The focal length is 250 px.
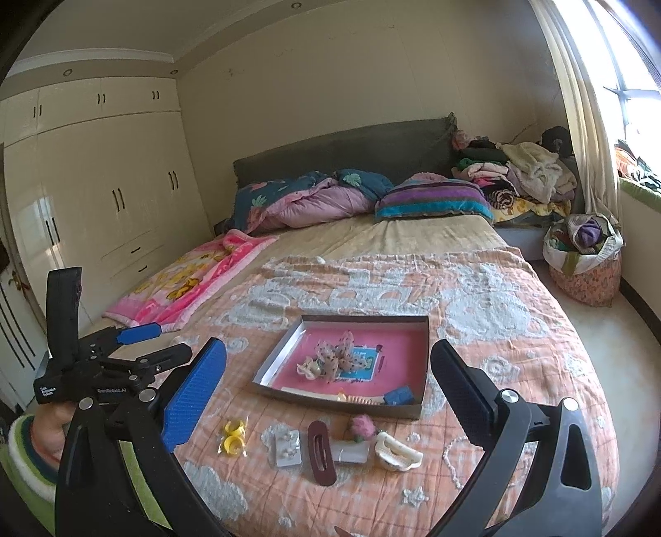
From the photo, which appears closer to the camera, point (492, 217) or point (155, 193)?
point (492, 217)

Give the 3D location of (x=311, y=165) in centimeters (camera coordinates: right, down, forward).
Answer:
(-15.3, -95.1, 215.0)

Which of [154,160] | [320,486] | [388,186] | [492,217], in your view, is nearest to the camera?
[320,486]

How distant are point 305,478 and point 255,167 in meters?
2.551

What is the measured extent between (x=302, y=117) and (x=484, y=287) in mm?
2289

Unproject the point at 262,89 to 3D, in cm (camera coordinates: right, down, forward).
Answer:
(-69.0, -188.2, 207.2)

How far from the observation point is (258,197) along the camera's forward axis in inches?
59.85

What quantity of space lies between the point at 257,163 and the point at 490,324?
2448 millimetres

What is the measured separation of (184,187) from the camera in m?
2.559

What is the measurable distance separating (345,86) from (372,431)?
251.4cm

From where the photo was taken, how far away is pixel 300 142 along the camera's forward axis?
2198 millimetres

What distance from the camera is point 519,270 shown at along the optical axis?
60.5 cm

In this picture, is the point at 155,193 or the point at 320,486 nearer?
the point at 320,486

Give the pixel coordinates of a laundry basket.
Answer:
[586,264]

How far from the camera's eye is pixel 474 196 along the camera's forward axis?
44.82 inches

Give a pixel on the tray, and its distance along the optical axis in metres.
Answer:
[363, 318], 0.553 metres

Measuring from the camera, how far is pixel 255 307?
2.498ft

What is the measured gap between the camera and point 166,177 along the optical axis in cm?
229.2

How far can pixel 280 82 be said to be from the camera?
200.6 centimetres
